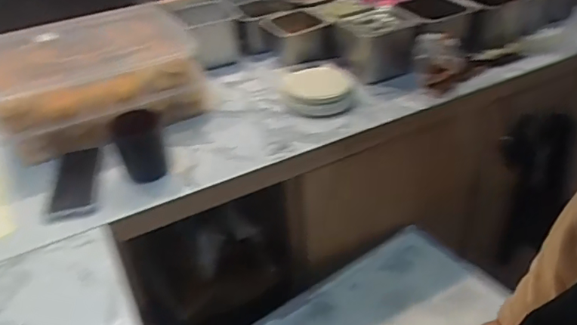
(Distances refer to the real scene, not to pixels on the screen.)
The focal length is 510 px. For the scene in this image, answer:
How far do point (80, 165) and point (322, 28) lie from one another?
0.51 m

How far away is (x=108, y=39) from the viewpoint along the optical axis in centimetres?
93.3

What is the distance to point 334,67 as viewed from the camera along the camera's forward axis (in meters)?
1.01

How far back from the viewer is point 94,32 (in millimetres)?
910

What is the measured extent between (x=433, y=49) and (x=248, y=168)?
15.45 inches

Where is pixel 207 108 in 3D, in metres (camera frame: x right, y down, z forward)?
(-0.151, -0.101, 0.958)

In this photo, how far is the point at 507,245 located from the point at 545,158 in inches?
8.40

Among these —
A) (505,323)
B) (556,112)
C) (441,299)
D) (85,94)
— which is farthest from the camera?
(556,112)

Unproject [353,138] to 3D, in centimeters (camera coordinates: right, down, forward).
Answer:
(11.2, -4.1, 87.7)

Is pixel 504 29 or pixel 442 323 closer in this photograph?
pixel 442 323

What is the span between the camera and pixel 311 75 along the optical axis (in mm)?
982

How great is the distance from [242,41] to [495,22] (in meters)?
0.51

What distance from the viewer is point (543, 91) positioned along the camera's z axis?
103.4 centimetres

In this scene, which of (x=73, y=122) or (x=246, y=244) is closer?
(x=73, y=122)

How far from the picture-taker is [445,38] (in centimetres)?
91.6

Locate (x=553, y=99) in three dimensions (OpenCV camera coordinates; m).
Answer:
(0.542, -0.129, 1.051)

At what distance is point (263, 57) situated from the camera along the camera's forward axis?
1.11m

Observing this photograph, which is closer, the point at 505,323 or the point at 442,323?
the point at 505,323

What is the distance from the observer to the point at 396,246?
1.06 metres

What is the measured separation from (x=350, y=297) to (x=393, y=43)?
478mm

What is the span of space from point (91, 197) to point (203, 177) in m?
0.20

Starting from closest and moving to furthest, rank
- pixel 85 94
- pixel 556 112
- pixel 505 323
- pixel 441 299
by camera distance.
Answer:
1. pixel 505 323
2. pixel 85 94
3. pixel 441 299
4. pixel 556 112

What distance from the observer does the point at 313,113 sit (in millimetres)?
908
